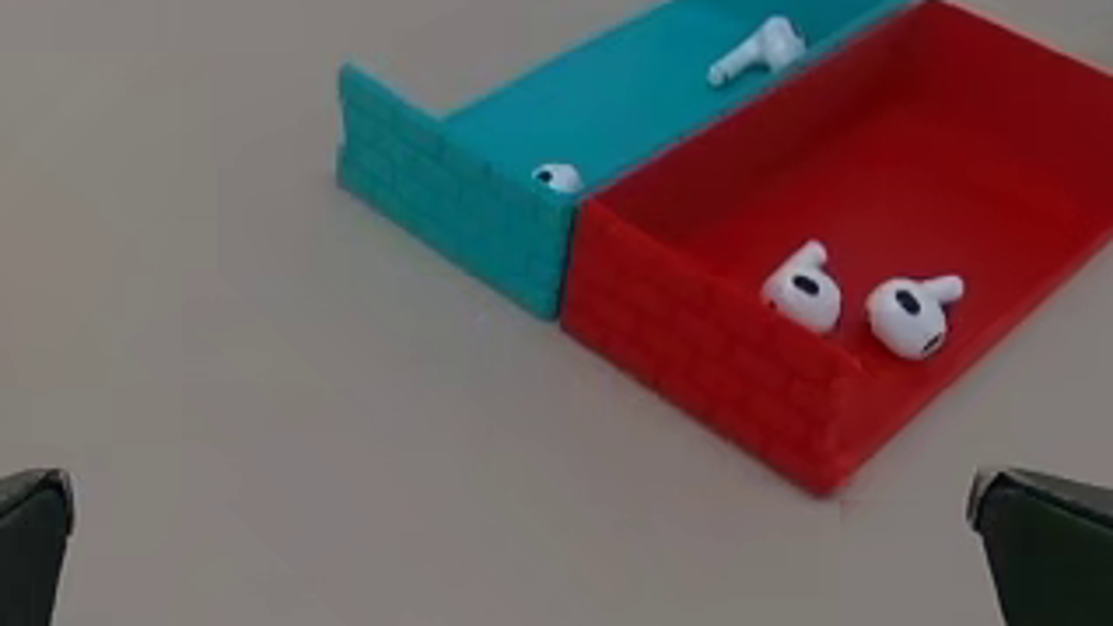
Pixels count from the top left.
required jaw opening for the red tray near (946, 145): 7.8 cm
